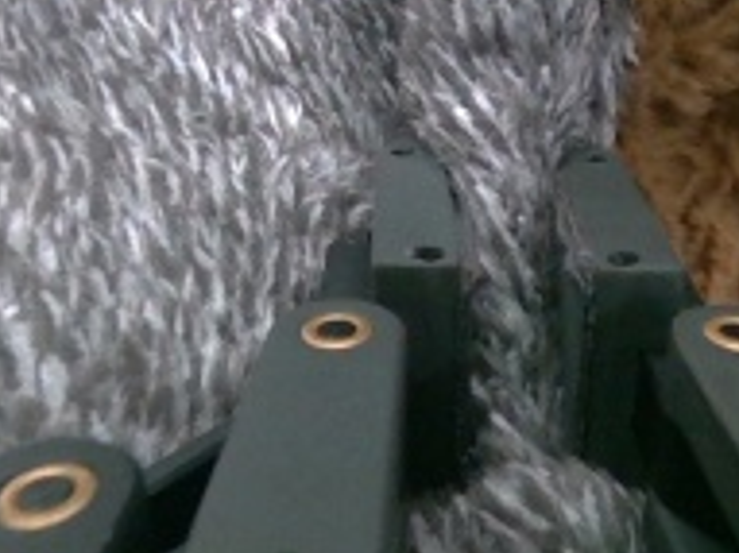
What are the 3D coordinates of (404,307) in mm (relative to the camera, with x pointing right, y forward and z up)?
(4, 83, -3)

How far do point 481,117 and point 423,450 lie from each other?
0.04 metres

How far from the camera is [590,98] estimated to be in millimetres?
105

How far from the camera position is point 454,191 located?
98 millimetres

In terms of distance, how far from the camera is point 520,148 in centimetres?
9.9

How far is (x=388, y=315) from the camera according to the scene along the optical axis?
0.258 feet

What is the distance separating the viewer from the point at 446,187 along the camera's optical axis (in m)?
0.10

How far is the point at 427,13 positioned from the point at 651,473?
66 mm

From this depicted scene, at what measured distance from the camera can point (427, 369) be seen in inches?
3.34

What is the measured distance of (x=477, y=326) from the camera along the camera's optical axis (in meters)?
0.09

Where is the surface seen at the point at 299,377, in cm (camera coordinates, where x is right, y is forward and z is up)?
(-0.6, 7.1, -0.8)

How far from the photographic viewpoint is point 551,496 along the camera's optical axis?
85mm

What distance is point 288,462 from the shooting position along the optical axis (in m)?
0.06

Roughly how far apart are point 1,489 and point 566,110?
0.07 m

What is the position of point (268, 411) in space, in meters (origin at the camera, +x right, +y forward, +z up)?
(-0.008, 0.067, -0.010)

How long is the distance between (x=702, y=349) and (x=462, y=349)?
2.4 cm
